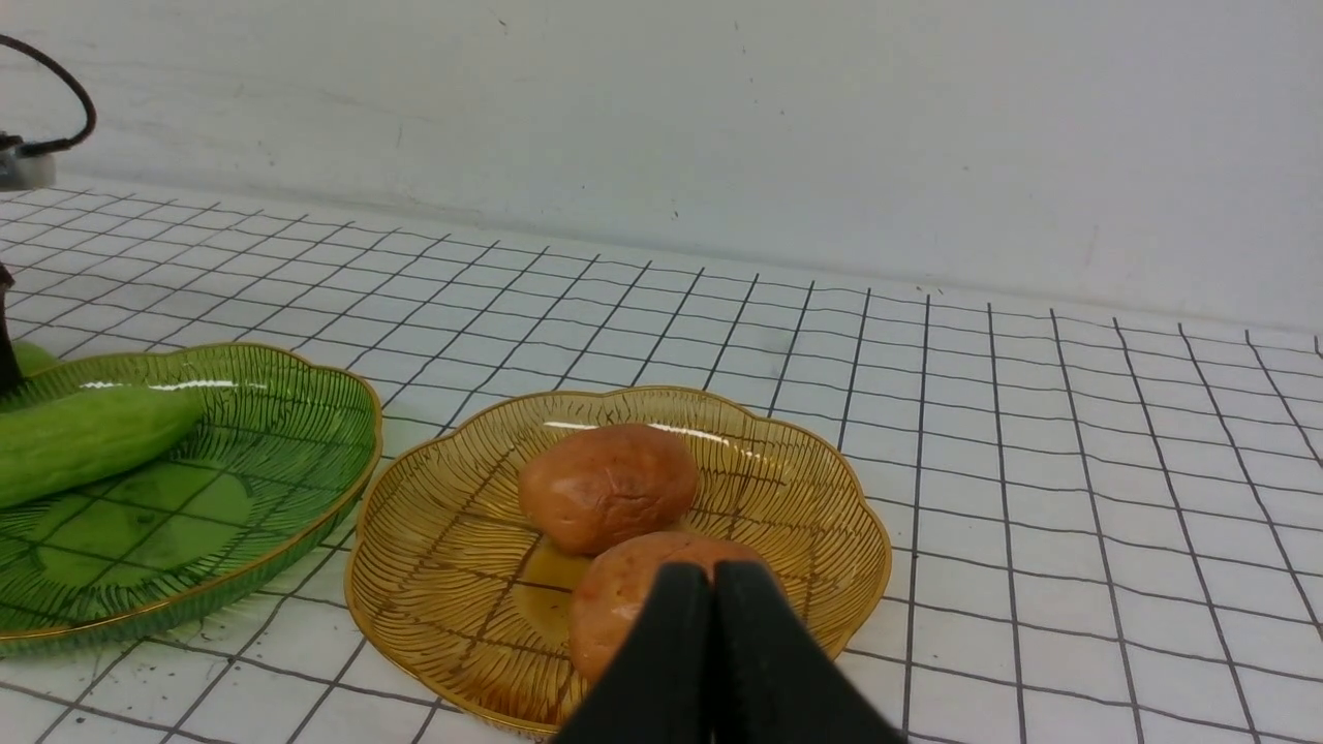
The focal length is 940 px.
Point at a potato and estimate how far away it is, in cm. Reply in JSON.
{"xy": [608, 487], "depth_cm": 46.0}
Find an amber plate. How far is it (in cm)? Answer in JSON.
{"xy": [457, 577], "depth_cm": 47.2}
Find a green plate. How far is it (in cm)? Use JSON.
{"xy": [135, 551], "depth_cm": 48.6}
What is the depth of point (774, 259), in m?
0.838
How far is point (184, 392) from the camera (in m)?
0.576
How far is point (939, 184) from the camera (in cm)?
76.6
